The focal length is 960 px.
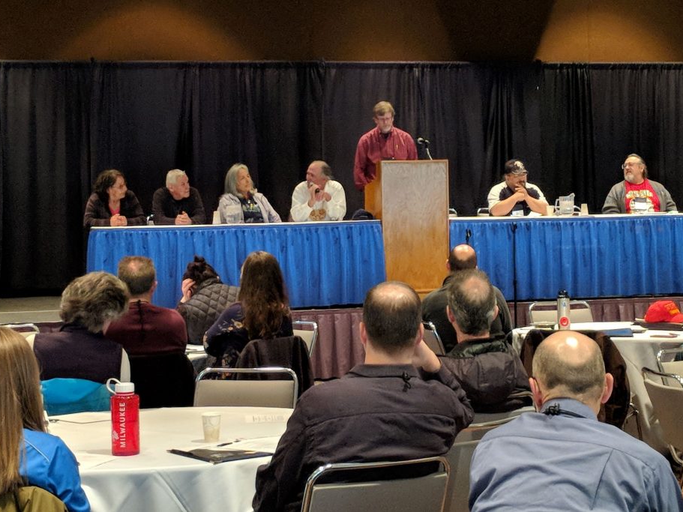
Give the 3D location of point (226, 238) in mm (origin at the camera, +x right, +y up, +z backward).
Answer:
(-930, 145, -7718)

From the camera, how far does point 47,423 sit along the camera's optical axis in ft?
9.72

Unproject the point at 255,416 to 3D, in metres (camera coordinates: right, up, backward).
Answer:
(-0.32, -0.60, -3.59)

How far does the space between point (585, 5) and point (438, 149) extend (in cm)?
280

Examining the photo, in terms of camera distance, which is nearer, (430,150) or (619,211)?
(619,211)

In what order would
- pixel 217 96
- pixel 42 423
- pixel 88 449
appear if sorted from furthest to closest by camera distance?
1. pixel 217 96
2. pixel 88 449
3. pixel 42 423

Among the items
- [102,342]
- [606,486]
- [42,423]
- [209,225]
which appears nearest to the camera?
[606,486]

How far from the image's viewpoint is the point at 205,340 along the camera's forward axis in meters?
4.83

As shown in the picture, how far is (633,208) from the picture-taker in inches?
344

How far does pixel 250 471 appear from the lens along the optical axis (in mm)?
2893

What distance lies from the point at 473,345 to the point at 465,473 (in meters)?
0.63

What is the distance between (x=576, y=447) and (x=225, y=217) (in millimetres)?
6314

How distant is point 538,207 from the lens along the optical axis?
333 inches

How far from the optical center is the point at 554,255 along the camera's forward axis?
27.2 feet

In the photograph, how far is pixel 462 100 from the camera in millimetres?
11521

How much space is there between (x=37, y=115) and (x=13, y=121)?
267mm

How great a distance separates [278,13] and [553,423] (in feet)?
33.0

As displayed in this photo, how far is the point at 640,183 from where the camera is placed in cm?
901

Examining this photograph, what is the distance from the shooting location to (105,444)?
311cm

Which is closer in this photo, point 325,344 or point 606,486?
point 606,486

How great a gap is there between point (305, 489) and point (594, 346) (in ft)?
2.73

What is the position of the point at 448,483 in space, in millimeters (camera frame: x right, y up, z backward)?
(326, -691, -2910)
